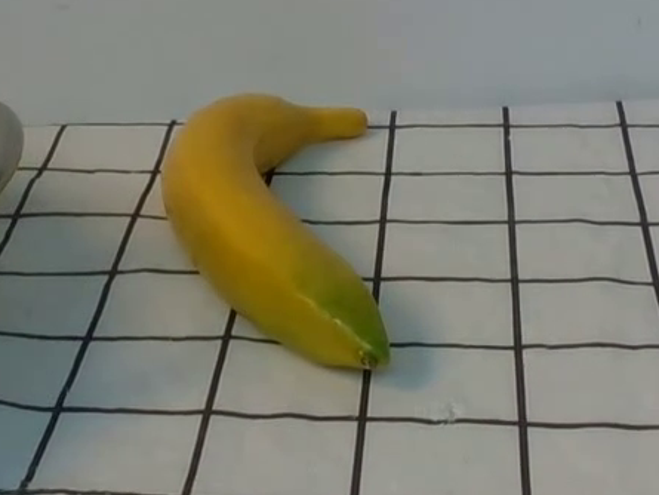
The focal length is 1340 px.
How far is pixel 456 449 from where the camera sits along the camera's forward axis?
36.6cm

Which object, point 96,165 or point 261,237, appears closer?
point 261,237

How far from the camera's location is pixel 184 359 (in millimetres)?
413

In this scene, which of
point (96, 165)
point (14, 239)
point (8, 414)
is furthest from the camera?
point (96, 165)

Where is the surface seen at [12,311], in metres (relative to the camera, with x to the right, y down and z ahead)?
(-0.105, 0.021, 0.441)

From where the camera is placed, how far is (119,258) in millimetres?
471

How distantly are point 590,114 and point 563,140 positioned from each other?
0.03 m

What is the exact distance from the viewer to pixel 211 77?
56.8cm

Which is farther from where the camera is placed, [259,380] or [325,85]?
[325,85]

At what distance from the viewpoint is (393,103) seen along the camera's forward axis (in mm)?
572

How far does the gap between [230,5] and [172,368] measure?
195mm

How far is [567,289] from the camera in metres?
0.44

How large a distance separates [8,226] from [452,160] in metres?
0.17

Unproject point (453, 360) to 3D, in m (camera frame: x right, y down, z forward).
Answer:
(0.037, 0.034, 0.403)

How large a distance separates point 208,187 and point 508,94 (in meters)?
0.17

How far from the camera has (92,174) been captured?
0.53m

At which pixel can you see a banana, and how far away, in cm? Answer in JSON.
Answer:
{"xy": [264, 234], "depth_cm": 41.8}

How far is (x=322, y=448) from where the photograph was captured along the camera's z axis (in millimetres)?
370
